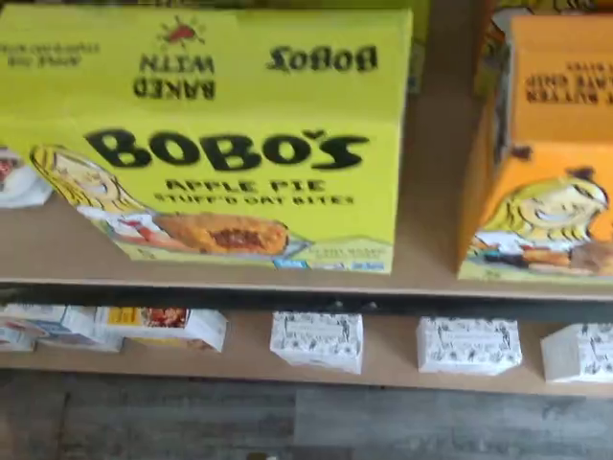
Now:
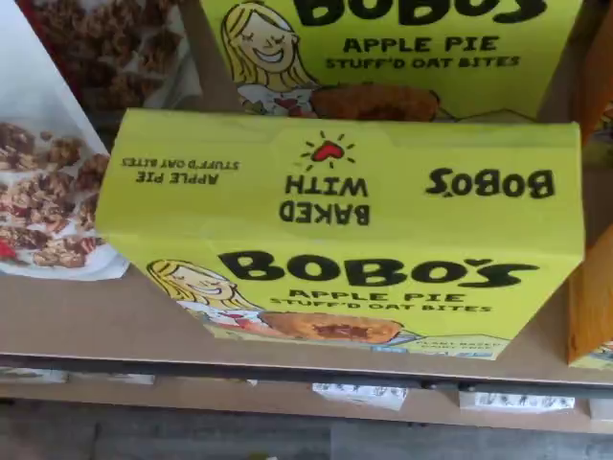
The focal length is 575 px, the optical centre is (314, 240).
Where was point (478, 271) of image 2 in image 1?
[320, 147]
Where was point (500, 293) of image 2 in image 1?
[352, 177]
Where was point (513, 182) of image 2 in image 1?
[343, 58]
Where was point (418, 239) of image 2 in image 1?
[256, 109]
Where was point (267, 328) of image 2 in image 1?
[169, 238]
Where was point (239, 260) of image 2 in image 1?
[104, 140]
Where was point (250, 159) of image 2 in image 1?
[110, 43]
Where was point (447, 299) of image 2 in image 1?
[310, 187]
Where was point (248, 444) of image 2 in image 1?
[215, 409]
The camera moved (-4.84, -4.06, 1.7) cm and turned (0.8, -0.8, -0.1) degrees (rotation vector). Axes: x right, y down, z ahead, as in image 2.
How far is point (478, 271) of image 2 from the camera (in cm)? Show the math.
Same point in image 1: (320, 147)
Lens distortion: small
With the camera's turn undone = (320, 147) rotated by (-0.8, 0.8, 0.1) degrees = (328, 155)
Disparity in x = 328 - 478 = -150 px
Pixels from centre = 328 - 314 = 14 px
Depth = (focal length · move right - pixels from centre · move ahead) / disparity = (575 · (-4.84) - 14 · 1.7) / (-150) = (-2783 - 23.8) / (-150) = -2806.8 / (-150) = 18.7 cm
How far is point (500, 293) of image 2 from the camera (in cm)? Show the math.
Same point in image 1: (352, 177)
Lens distortion: small
With the camera's turn undone = (352, 177) rotated by (-0.8, 0.8, 0.1) degrees = (360, 185)
Disparity in x = 360 - 500 = -140 px
Pixels from centre = 360 - 314 = 46 px
Depth = (focal length · move right - pixels from centre · move ahead) / disparity = (575 · (-4.84) - 46 · 1.7) / (-140) = (-2783 - 78.2) / (-140) = -2861.2 / (-140) = 20.4 cm
